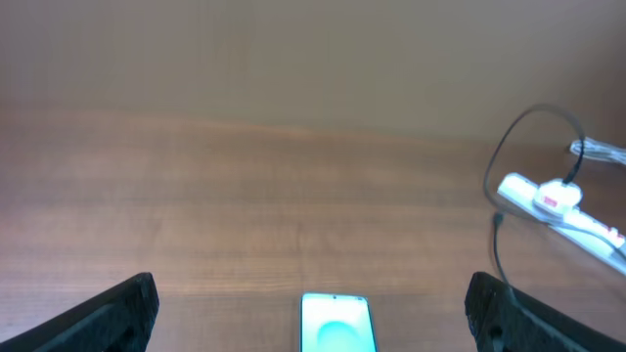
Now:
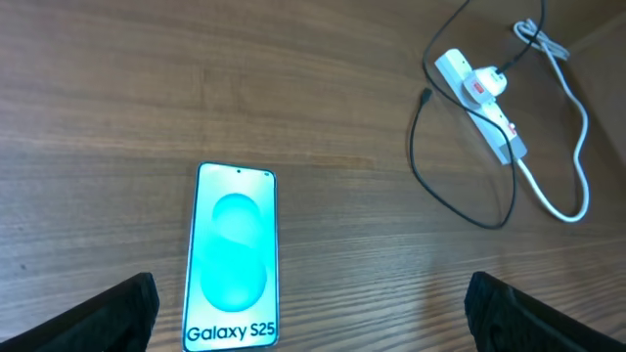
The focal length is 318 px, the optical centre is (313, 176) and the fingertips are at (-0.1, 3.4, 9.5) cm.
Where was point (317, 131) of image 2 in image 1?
[398, 263]
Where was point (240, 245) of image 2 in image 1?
out of view
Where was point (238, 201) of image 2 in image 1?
[337, 328]
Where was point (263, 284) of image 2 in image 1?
out of view
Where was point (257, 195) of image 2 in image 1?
[354, 320]
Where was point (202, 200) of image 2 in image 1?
[307, 328]
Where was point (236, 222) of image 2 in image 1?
[338, 347]
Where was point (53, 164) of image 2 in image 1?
[195, 306]
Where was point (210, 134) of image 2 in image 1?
[308, 274]
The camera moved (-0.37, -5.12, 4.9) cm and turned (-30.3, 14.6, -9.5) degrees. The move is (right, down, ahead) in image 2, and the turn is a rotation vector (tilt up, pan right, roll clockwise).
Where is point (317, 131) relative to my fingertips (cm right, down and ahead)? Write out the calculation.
Match in image 1: (398, 263)
Lens distortion: small
With the camera's turn undone = (398, 263) rotated by (30.3, -14.6, 9.5) degrees = (312, 96)
Shift in y = 96 - 131 = -35 px
Pixels from centre = 96 - 176 = -80 px
Depth = (focal length × move down - pixels from centre × move ahead) / shift = (318 × (-5.12) - (-80) × 4.9) / (-35) = (-1628.16 - (-392)) / (-35) = -1236.16 / (-35) = 35.3 cm
Right of the camera = (x - centre x) × depth / focal length = (317 - 313) × 35.3 / 318 = 0.4 cm
Down from the camera = (y - centre y) × depth / focal length = (131 - 176) × 35.3 / 318 = -5.0 cm
From the fingertips = (right, down, depth) - fingertips = (0.4, -5.0, 35.3) - (-0.1, 3.4, 9.5) = (0.5, -8.4, 25.8) cm
Is that point where the fingertips would close? no
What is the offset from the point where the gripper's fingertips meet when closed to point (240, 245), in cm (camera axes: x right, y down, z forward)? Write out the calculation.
Match in image 1: out of view, so can't triangulate
Depth by eye ≈ 25.5 cm
Right of the camera = (x - centre x) × depth / focal length = (240 - 313) × 25.5 / 318 = -5.9 cm
Down from the camera = (y - centre y) × depth / focal length = (245 - 176) × 25.5 / 318 = 5.5 cm
From the fingertips = (right, down, depth) - fingertips = (-5.9, 5.5, 25.5) - (-0.1, 3.4, 9.5) = (-5.8, 2.1, 16.0) cm
Is that point where the fingertips would close? no
